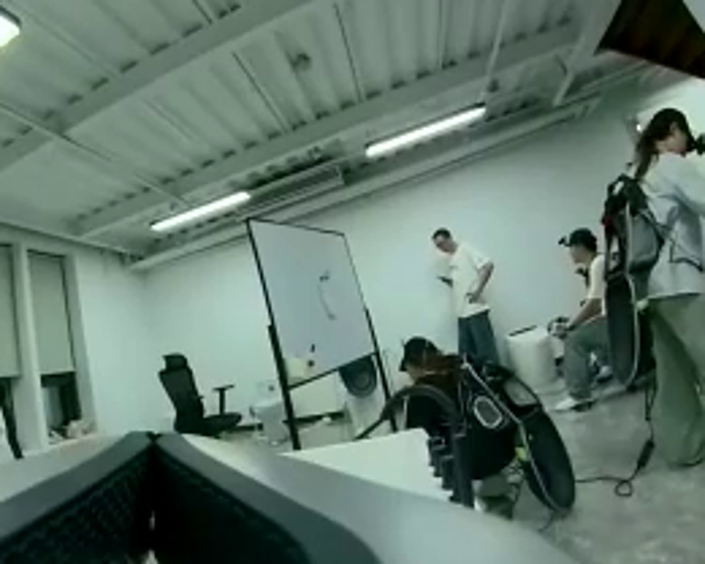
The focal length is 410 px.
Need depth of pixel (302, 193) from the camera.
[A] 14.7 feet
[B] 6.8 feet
A
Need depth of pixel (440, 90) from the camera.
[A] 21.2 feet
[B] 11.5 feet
B
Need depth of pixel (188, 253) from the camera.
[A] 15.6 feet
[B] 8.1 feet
A
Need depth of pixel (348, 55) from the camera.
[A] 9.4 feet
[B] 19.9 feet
A
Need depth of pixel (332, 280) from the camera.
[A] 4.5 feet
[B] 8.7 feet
B
